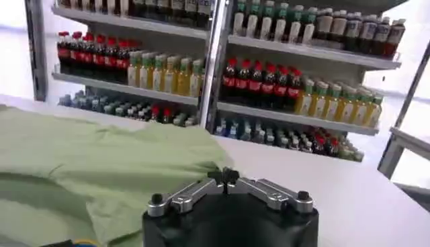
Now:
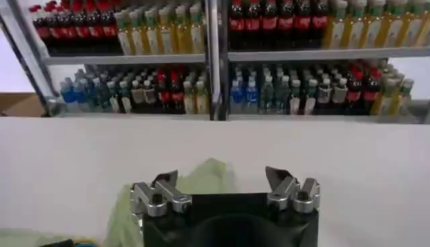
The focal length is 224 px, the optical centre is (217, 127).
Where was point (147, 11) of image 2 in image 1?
[157, 56]
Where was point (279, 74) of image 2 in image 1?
[257, 129]
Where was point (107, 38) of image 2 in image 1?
[118, 69]
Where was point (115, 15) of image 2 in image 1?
[130, 52]
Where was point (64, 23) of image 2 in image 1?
[84, 49]
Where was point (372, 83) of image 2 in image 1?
[332, 150]
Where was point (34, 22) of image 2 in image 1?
[58, 44]
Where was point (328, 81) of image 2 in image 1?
[297, 142]
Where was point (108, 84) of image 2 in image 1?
[105, 107]
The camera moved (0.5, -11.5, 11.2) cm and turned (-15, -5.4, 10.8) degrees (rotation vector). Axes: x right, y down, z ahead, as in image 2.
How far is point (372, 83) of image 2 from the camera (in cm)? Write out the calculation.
Match in image 1: (332, 150)
Lens distortion: small
With the camera's turn undone = (332, 150) rotated by (15, 5.4, -10.8) degrees = (360, 65)
Parallax in y = 65 - 83 = -18 px
Pixels from centre = 65 - 127 = -62 px
Depth = (focal length × move down - pixels from centre × move ahead) / parallax = (224 × (-11.5) - (-62) × 11.2) / (-18) = (-2576 - (-694.4)) / (-18) = -1881.6 / (-18) = 104.5 cm
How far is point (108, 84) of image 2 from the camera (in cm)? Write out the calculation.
Match in image 1: (105, 107)
Lens distortion: small
With the camera's turn undone = (105, 107) rotated by (15, 5.4, -10.8) degrees = (119, 68)
Parallax in y = 68 - 84 = -16 px
Pixels from centre = 68 - 127 = -59 px
Depth = (focal length × move down - pixels from centre × move ahead) / parallax = (224 × (-11.5) - (-59) × 11.2) / (-16) = (-2576 - (-660.8)) / (-16) = -1915.2 / (-16) = 119.7 cm
